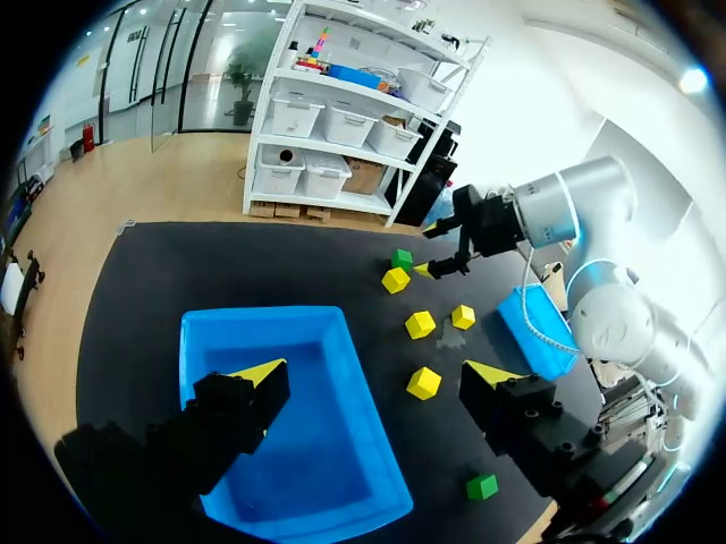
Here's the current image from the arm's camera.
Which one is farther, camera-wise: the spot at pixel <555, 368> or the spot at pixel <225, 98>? spot at pixel <225, 98>
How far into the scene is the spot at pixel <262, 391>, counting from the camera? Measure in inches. 3.3
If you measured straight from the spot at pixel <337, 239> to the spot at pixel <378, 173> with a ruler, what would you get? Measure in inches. 54.5
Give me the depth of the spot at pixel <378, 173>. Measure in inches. 64.5
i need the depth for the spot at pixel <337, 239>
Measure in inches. 17.3
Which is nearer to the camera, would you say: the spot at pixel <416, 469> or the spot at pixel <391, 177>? spot at pixel <416, 469>
